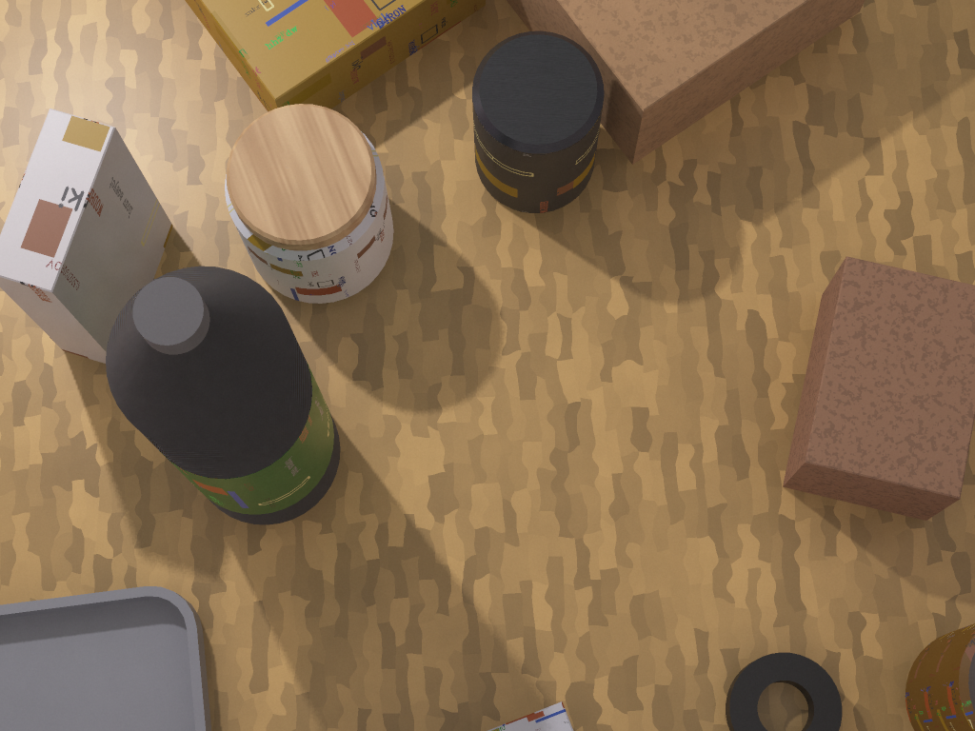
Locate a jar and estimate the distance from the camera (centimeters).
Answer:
[309, 203], 95.2 centimeters

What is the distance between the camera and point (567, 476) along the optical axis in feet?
3.374

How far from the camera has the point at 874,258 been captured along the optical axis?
1.059 meters

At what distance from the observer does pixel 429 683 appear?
1000 mm

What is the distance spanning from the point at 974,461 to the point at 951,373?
9.2 cm

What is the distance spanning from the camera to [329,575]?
1.016 m

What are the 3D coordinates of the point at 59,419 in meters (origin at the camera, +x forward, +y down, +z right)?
(1.040, 0.032, -0.256)

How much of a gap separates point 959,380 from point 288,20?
0.442m

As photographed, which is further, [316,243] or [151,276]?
[151,276]

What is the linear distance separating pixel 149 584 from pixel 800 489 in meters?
0.385

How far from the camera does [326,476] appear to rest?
999 mm

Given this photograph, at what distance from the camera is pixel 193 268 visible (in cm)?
81.3

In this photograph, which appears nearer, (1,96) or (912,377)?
(912,377)

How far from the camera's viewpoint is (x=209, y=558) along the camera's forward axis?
3.343 feet

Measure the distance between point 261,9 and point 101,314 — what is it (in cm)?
21.0

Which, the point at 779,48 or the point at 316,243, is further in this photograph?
the point at 779,48

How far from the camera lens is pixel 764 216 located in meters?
1.066

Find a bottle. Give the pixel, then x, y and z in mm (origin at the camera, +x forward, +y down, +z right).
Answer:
[225, 393], at (776, 13, -117)

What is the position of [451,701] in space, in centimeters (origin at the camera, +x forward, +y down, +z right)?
(99.8, 19.3, -2.1)
